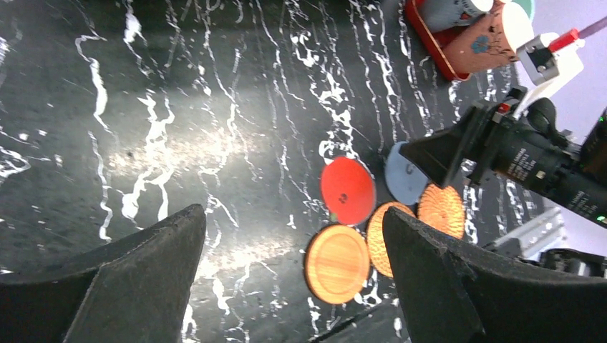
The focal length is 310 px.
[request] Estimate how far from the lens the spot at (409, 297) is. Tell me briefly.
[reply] The distance from the camera to the spot at (409, 297) is 11 cm.
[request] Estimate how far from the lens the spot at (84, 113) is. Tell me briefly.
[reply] The distance from the camera to the spot at (84, 113) is 26 cm.
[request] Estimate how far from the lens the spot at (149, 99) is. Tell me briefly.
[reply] The distance from the camera to the spot at (149, 99) is 28 cm.
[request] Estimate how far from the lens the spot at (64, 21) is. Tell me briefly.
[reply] The distance from the camera to the spot at (64, 21) is 25 cm.
